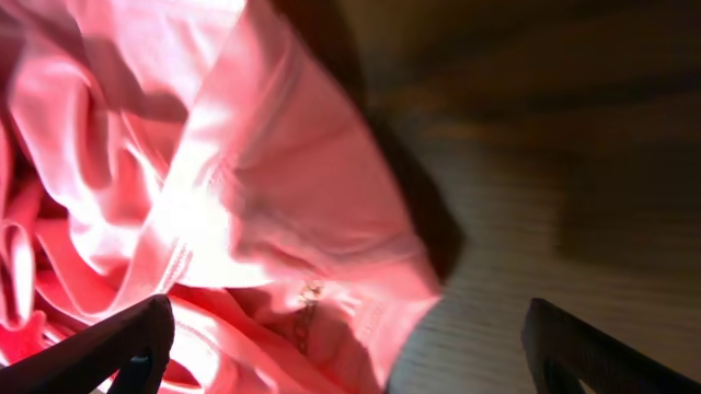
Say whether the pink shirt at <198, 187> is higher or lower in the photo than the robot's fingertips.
The pink shirt at <198, 187> is higher in the photo.
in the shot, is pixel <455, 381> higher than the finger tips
No.
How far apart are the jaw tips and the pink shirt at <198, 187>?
Estimated at 5.8 centimetres.
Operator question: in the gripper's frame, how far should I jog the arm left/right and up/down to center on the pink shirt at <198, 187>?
Move the gripper 4.3 centimetres to the left and 3.0 centimetres up.
